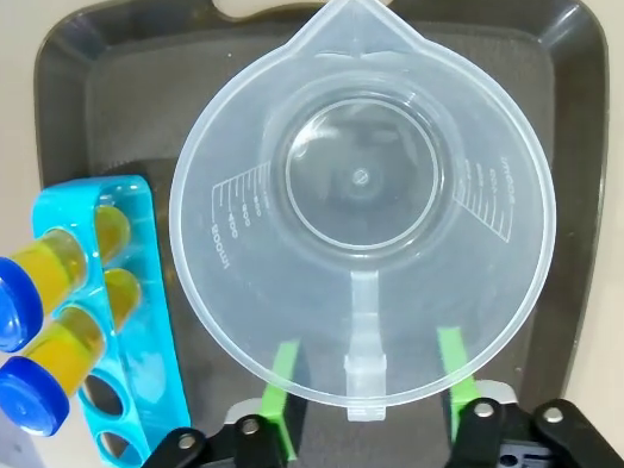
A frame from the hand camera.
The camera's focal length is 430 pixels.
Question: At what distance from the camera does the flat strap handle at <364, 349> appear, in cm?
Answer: 13.2 centimetres

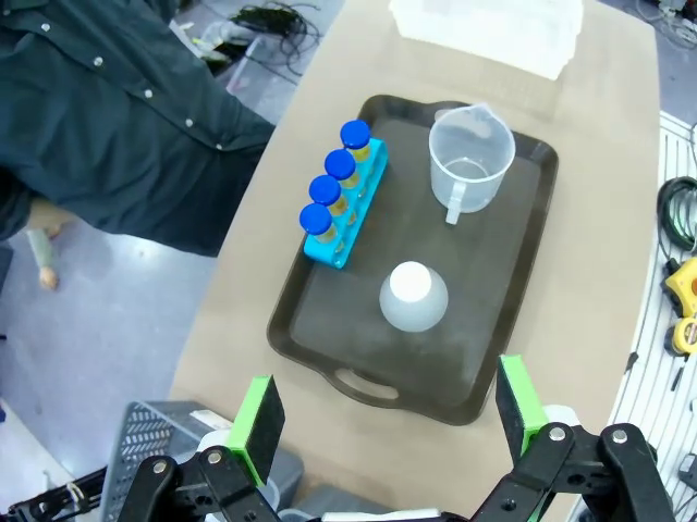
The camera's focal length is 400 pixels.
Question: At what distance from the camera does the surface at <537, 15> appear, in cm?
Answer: 41.1 centimetres

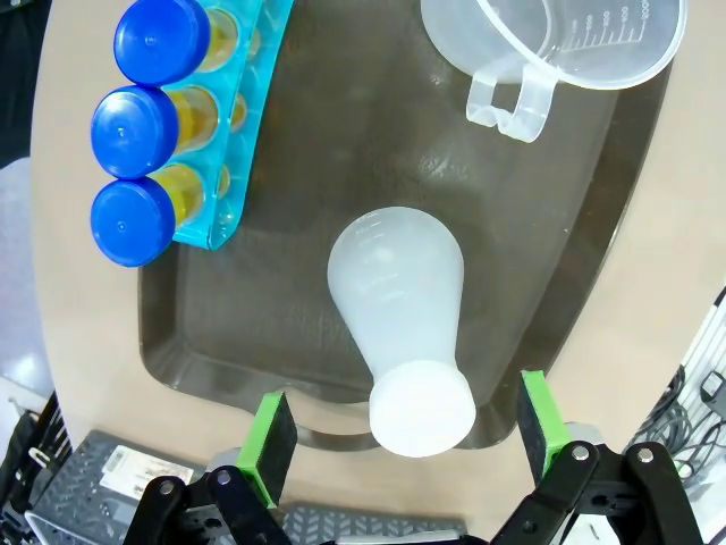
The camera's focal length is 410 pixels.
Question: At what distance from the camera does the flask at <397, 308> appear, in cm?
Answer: 17.0 centimetres

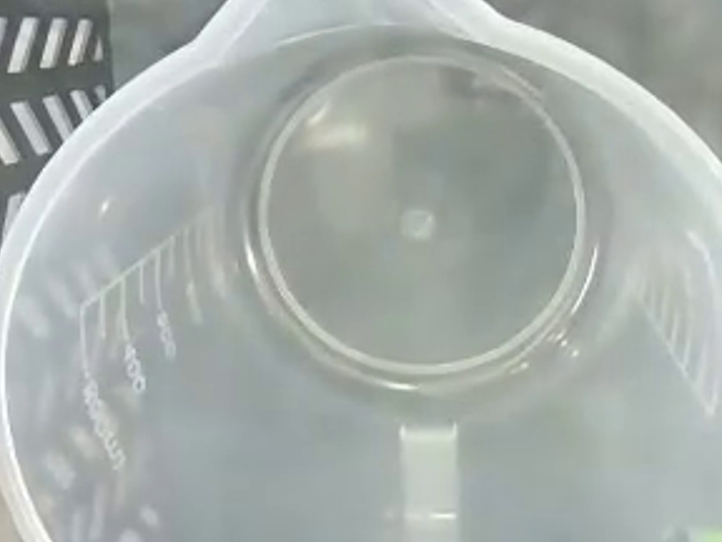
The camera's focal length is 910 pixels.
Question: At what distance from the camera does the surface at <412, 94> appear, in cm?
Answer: 19.8 centimetres

